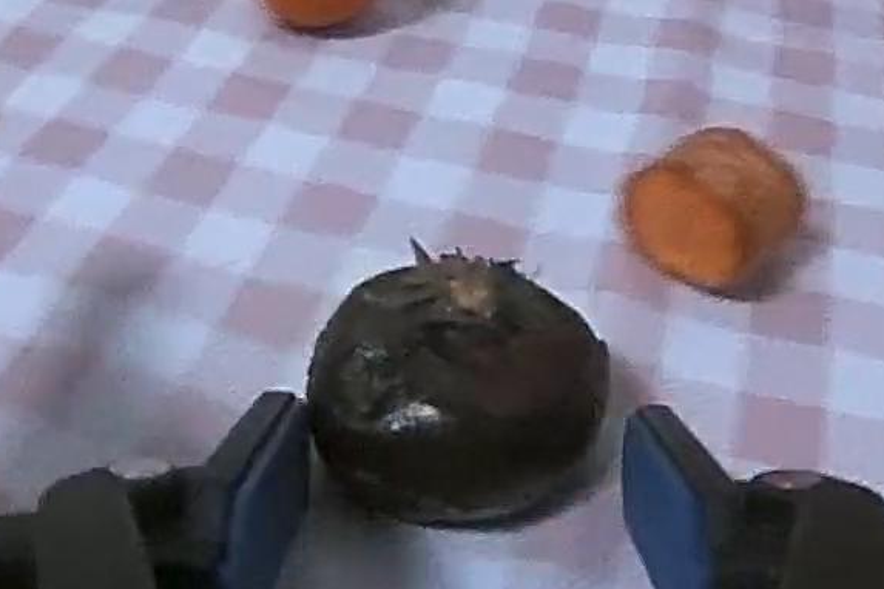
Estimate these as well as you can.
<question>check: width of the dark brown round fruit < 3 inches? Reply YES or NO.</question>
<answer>YES</answer>
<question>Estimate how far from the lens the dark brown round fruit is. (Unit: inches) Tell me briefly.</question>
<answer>Maybe 5.1 inches.</answer>
